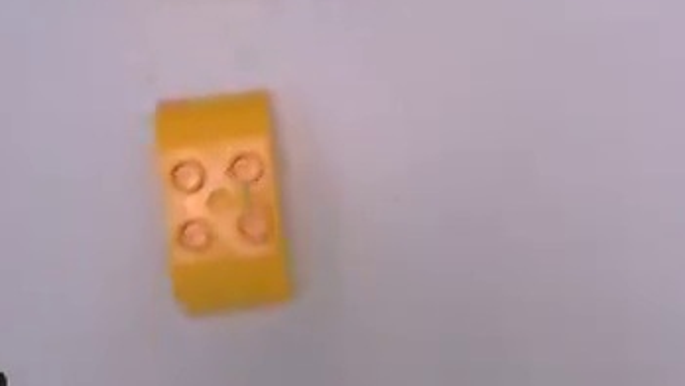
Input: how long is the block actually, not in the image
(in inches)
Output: 2.3
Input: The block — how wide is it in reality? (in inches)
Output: 1.3
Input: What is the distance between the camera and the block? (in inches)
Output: 8.3
